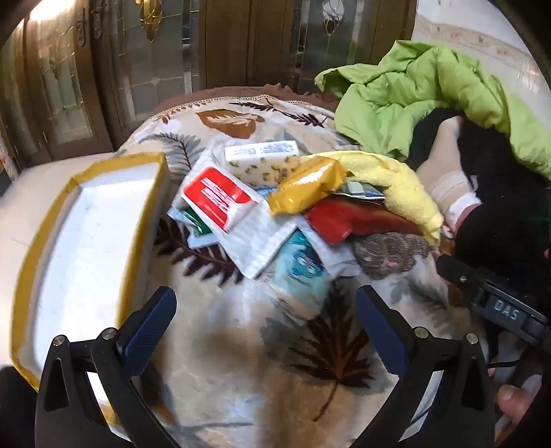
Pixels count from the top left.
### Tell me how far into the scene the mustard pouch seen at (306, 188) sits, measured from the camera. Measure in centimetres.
18.1 centimeters.

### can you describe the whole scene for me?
a bunch of packets and a yellow cloth are heaped on a pale cover printed with brown leaves, next to a white tray with a yellow rim. a bright green cloth is draped on the right, near some dark equipment, and there are dark wooden doors with glass panels at the back. two black gripper fingers reach in from the bottom.

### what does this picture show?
a pile of colourful packets and cloth sits on a leaf-patterned cover, with a white tray beside it and dark gripper fingers in the foreground.

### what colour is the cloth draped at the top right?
it's bright lime green.

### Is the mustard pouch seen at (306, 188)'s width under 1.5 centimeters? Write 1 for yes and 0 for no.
0

